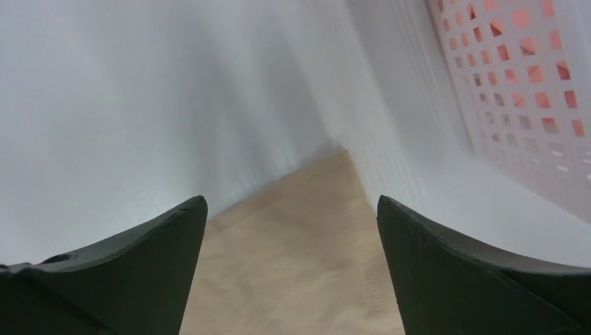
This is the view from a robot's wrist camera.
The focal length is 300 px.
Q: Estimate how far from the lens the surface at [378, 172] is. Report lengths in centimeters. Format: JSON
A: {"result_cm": 19}
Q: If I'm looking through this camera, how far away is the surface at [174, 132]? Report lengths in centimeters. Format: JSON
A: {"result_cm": 17}
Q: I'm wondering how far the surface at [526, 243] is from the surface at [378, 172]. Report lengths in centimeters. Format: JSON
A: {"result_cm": 13}
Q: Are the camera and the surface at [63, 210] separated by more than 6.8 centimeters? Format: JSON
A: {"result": true}
